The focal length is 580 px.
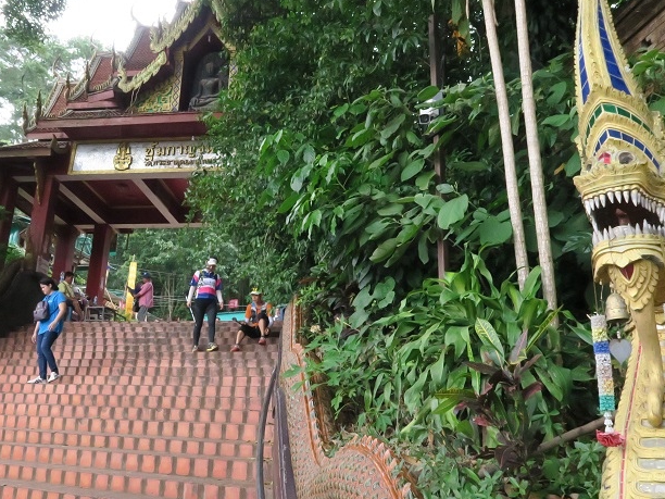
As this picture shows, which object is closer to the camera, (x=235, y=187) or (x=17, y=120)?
(x=235, y=187)

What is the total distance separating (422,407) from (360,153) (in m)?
2.08

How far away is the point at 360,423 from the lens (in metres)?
3.30

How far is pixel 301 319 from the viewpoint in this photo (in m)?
5.03

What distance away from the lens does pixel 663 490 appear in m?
1.72

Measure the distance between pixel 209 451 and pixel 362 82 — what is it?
3.45 meters

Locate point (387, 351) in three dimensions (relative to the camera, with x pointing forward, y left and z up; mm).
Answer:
(3560, -326, -617)

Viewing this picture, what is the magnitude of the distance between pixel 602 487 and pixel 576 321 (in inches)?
47.1

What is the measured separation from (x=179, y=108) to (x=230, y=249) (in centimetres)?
729

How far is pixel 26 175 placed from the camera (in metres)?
11.8

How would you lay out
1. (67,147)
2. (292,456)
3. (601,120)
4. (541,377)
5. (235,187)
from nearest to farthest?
(601,120) < (541,377) < (292,456) < (235,187) < (67,147)

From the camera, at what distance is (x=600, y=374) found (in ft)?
6.22

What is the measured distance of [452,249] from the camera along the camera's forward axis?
3.98 metres

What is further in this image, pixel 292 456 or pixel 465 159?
pixel 465 159

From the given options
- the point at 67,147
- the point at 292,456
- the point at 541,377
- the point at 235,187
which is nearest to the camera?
the point at 541,377

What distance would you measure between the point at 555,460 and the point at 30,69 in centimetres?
3017

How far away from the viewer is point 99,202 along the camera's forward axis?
1372cm

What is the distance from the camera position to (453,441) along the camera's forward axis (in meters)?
2.69

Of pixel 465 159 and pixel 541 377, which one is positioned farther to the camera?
pixel 465 159

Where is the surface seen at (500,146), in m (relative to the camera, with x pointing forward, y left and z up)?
(4.08, -1.13, 0.70)

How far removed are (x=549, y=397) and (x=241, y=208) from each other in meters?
4.17

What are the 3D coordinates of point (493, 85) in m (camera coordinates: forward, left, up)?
(3.80, -1.02, 1.04)

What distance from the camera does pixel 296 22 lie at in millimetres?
5893
